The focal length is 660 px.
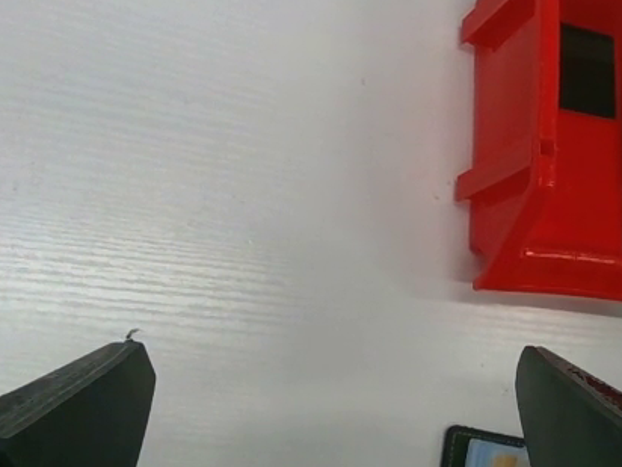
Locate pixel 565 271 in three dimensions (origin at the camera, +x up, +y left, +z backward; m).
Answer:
(-0.019, -0.125, -0.314)

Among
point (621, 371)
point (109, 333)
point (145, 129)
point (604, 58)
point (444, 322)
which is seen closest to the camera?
point (109, 333)

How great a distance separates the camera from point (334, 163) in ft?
1.09

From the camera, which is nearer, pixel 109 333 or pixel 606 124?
pixel 109 333

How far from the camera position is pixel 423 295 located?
33.2 cm

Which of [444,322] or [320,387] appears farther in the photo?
[444,322]

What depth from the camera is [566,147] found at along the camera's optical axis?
14.54 inches

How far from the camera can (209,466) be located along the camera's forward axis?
288 millimetres

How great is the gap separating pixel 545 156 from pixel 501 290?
7.7 cm

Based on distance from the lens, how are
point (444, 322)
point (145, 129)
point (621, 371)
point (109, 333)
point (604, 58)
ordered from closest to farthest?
point (109, 333), point (145, 129), point (444, 322), point (621, 371), point (604, 58)

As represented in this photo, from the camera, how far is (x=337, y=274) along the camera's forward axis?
322 mm

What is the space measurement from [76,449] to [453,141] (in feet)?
0.93

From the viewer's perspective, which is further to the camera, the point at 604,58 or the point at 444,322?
the point at 604,58

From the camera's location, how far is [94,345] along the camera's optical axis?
28.6 cm

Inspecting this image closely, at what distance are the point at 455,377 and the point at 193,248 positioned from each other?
0.14 meters

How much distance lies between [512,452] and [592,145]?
181mm

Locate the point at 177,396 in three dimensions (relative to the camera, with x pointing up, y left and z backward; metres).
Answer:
(-0.073, 0.059, -0.291)

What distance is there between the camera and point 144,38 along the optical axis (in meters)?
0.32

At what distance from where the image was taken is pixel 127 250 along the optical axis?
29.8 centimetres

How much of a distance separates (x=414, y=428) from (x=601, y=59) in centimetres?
24.4

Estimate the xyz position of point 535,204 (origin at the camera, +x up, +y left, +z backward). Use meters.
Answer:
(0.012, -0.097, -0.279)

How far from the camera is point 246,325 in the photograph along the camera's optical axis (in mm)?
306

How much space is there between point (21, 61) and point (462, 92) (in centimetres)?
21.9
